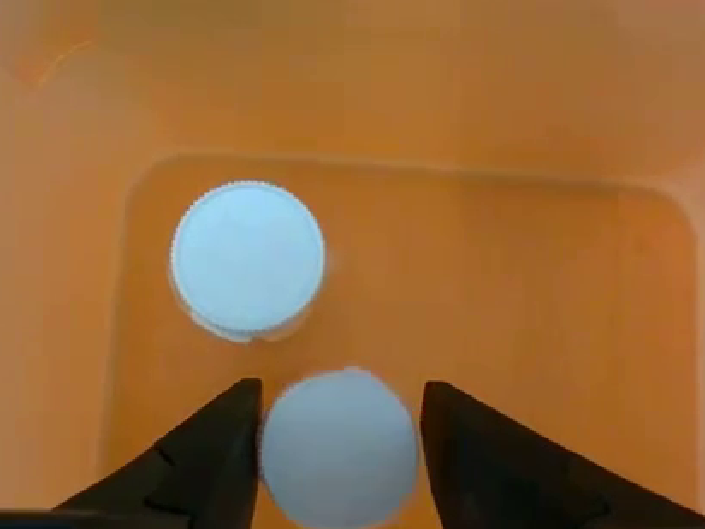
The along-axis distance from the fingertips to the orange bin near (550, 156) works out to 0.06 m.
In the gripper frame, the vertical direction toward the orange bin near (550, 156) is up.
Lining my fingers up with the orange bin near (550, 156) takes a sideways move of 0.06 m right.
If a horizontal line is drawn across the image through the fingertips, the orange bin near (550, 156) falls above it.
